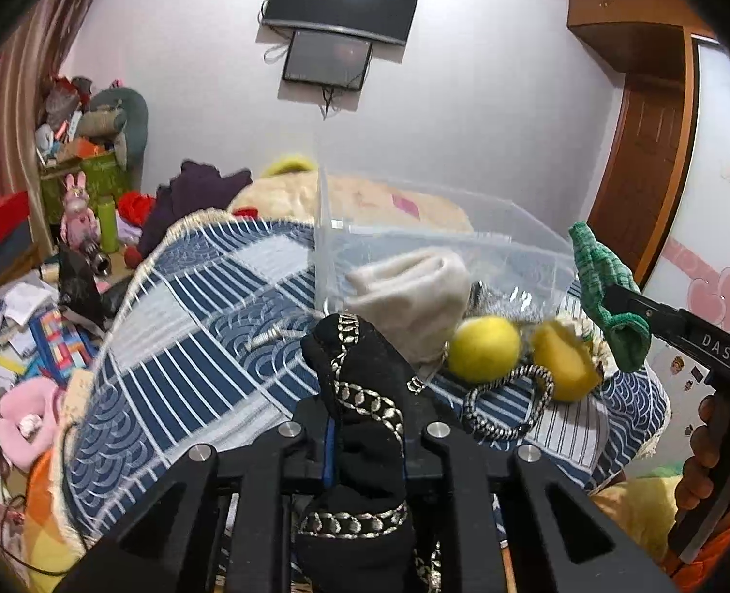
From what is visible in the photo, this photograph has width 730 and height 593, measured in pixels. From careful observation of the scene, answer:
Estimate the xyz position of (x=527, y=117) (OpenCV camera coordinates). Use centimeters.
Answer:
(101.6, -112.5, 141.5)

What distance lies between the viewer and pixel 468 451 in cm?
6.8

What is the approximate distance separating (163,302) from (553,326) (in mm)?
311

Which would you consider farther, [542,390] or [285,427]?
[542,390]

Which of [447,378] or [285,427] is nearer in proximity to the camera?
[285,427]

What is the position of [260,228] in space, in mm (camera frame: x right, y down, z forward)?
(-124, -82, 333)

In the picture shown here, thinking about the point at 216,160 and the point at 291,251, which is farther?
the point at 216,160

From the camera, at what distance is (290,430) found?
0.08m

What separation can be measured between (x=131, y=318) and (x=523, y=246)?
320 mm

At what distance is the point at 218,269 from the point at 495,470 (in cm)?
26.4

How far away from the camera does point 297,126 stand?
4.315ft

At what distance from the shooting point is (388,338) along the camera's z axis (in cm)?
17.0

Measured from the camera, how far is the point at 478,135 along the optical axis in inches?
57.82

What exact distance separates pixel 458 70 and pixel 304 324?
171.8 cm

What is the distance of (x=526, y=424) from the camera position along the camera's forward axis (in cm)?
15.5

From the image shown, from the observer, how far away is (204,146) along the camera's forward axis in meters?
1.26

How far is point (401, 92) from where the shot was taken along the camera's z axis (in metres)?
1.29

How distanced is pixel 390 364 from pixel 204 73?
1.70 metres

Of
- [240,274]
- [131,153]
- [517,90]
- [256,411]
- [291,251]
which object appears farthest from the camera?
[517,90]

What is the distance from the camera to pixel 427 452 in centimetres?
7.3

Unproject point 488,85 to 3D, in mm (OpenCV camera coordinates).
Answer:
(711, -1221, 1289)

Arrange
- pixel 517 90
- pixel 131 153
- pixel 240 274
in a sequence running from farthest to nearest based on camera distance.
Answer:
1. pixel 517 90
2. pixel 131 153
3. pixel 240 274

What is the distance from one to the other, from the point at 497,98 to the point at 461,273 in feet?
5.90
